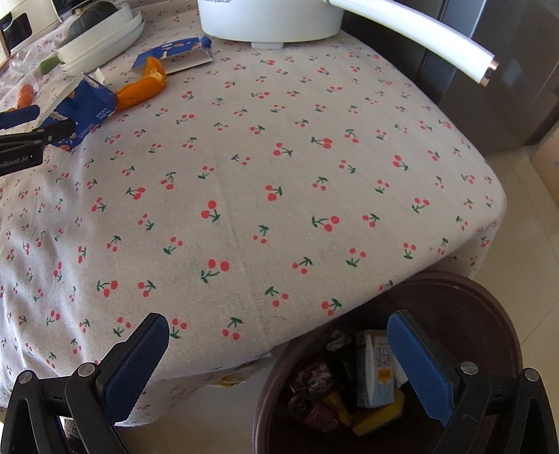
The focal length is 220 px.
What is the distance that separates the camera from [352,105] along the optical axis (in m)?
0.205

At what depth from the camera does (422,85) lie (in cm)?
32.3

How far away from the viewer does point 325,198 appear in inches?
6.41

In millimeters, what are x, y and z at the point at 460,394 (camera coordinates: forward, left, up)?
(52, -58, -52)

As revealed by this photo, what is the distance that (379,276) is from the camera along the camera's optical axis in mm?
146

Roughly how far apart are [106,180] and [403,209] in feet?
0.757

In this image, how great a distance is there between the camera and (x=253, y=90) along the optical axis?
8.27 inches

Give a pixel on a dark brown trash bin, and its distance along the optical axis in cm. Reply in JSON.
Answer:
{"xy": [465, 314], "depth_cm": 20.3}

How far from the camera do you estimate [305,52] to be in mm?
250

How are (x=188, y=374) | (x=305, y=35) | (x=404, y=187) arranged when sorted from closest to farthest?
(x=188, y=374) < (x=404, y=187) < (x=305, y=35)

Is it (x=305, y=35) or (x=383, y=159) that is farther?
(x=305, y=35)

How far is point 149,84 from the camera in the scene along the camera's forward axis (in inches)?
7.59

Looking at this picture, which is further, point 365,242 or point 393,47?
point 393,47

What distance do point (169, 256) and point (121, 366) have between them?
0.087 meters

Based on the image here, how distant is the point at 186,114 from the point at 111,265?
14.2cm

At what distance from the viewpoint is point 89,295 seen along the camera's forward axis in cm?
13.0

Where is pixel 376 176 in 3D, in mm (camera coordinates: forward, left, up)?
(172, -72, 43)

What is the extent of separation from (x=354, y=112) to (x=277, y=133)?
79 mm
